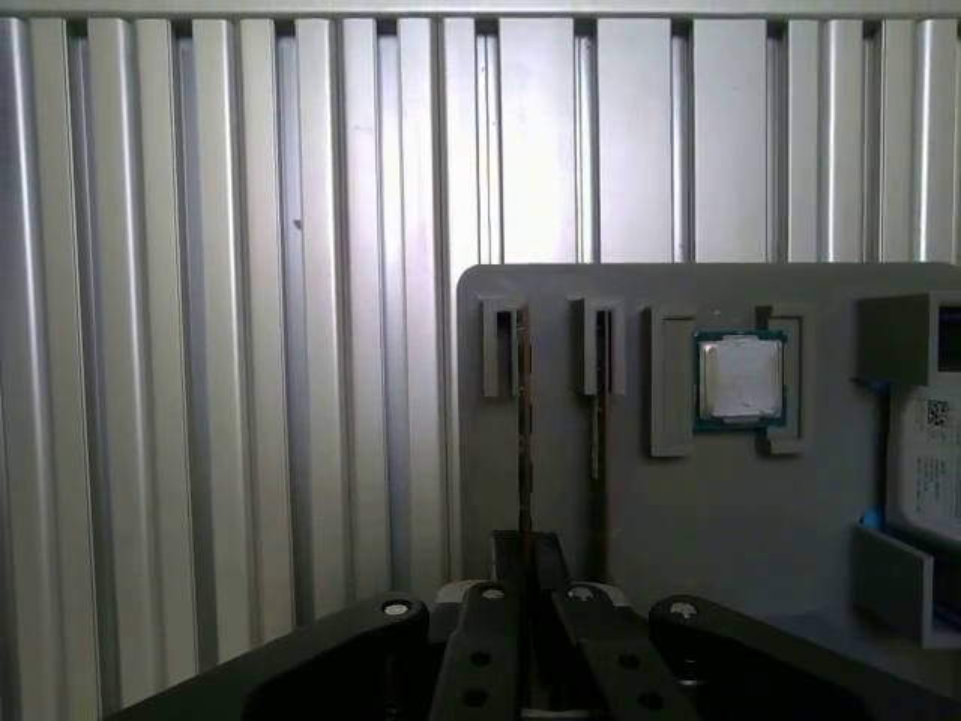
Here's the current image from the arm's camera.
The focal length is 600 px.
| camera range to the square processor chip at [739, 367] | 22.3 centimetres. |
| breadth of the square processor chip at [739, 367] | 3.4 centimetres. |
